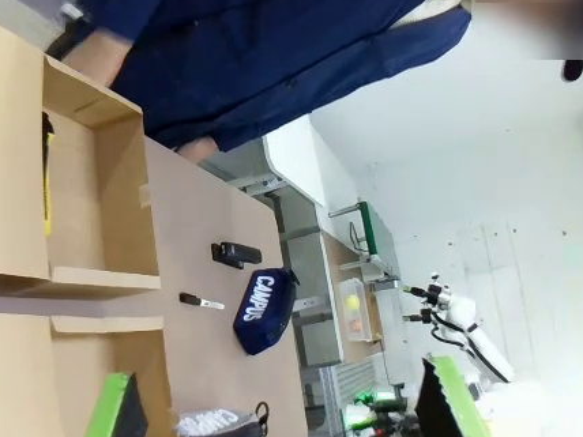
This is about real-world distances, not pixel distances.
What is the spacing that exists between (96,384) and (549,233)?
11.339 ft

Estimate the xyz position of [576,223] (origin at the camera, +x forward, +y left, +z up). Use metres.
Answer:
(3.214, -2.096, -0.010)

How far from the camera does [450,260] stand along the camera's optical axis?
3.448 meters

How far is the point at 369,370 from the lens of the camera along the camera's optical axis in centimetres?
253.6

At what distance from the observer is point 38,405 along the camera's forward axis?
34.7 cm

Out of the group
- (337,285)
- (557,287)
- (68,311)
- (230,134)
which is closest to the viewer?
(68,311)

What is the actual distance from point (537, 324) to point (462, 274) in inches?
26.31

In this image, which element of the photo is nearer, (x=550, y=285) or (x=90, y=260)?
(x=90, y=260)

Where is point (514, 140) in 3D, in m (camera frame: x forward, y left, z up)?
(3.484, -1.698, 0.606)

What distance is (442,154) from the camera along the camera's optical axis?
3.629 meters

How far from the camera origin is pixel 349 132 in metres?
3.528

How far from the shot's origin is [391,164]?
12.286 feet

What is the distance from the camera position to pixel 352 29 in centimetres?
71.5

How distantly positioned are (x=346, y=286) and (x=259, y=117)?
1303 millimetres

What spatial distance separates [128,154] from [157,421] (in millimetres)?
343

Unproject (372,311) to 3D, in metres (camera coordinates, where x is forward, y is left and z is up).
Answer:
(2.141, -0.362, -0.406)

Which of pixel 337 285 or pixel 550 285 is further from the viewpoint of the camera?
pixel 550 285

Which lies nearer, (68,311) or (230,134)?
(68,311)

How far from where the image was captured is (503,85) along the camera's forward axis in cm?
305.4

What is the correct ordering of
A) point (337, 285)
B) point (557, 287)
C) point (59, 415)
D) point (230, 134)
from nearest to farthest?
point (59, 415)
point (230, 134)
point (337, 285)
point (557, 287)

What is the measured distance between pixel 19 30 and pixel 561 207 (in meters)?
3.490

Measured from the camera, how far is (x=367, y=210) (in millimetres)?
2082

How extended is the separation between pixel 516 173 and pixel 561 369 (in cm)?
146.3
